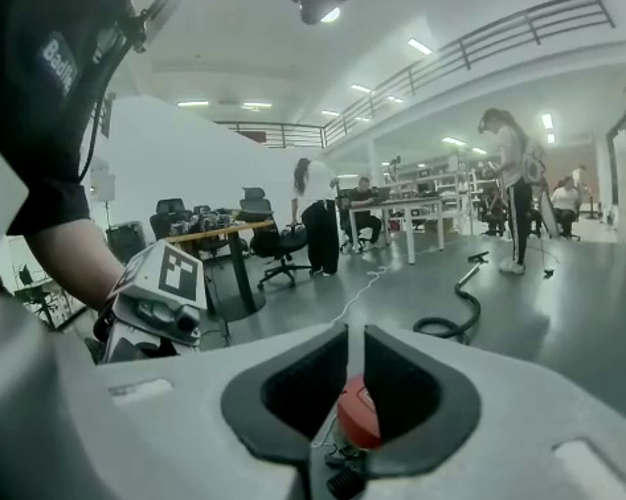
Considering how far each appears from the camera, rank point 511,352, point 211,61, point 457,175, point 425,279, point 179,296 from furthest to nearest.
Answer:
1. point 211,61
2. point 457,175
3. point 425,279
4. point 511,352
5. point 179,296

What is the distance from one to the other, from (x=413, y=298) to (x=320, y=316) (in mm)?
707

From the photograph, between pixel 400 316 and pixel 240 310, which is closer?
pixel 400 316

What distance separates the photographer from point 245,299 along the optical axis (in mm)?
1777

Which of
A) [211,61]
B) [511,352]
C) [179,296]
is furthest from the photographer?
[211,61]

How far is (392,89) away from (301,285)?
4.77 meters

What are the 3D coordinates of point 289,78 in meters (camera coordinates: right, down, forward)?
(-1.063, -5.551, 5.350)

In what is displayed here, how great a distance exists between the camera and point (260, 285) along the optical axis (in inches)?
91.11

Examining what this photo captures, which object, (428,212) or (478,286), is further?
(428,212)

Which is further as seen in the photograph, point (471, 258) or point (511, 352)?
point (471, 258)

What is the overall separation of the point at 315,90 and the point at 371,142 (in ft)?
13.15

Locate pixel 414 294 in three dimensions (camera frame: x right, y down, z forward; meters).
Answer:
(0.782, 0.368, 1.439)

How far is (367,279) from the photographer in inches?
76.82

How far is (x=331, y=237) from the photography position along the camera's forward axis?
7.740ft

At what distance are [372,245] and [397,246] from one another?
1.655ft

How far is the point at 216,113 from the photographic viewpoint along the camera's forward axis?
6.76 m

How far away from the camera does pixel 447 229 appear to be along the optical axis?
324.1 cm

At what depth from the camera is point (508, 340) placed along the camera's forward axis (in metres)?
0.69

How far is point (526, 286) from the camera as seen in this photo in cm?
101.2

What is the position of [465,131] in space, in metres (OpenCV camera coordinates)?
(3.491, -2.777, 3.340)

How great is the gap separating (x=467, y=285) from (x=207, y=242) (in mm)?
3815

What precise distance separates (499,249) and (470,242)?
1.725 ft

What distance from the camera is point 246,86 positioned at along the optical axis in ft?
18.44
